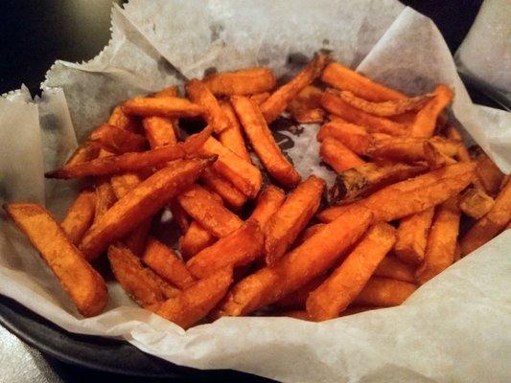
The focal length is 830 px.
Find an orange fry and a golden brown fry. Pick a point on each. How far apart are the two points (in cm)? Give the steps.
Orange fry: at (296, 266), depth ≈ 35.6 cm
Golden brown fry: at (131, 160), depth ≈ 38.5 cm
Offset across the image ≈ 8.9 cm
Depth offset = 38.5 - 35.6 = 2.9 cm
Straight-line distance = √(offset across the image² + depth offset²) = √(8.9² + 2.9²) = 9.4 cm
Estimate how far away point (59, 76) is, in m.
0.416
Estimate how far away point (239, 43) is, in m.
0.478
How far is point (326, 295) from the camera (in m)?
0.348
